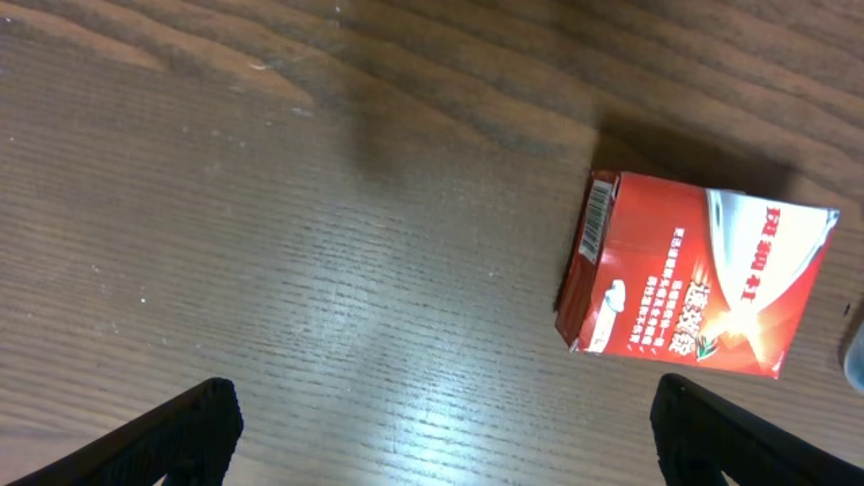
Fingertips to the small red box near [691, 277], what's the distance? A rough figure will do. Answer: 12cm.
